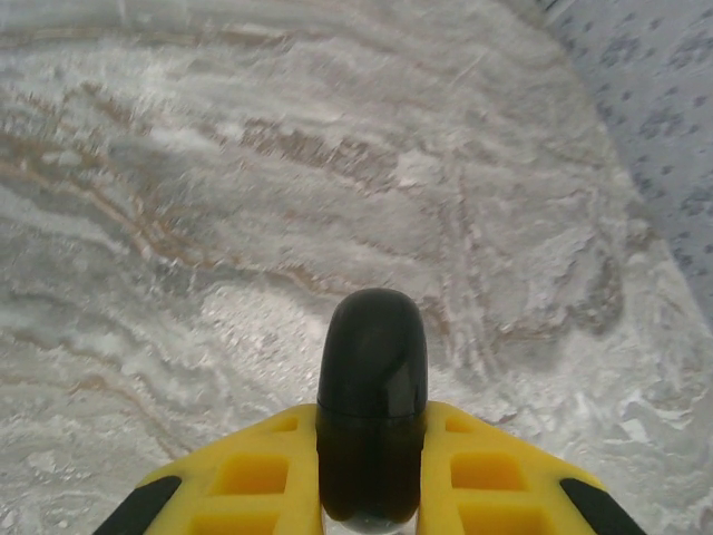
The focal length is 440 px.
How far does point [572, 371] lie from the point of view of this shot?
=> about 14.1in
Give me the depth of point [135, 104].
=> about 9.8in
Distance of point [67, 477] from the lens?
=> about 7.0in
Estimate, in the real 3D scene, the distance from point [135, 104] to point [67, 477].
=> about 7.7in
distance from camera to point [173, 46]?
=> about 10.9in
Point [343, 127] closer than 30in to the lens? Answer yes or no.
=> yes
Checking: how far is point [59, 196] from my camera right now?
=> about 8.4in
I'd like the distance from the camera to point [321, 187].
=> about 11.6in
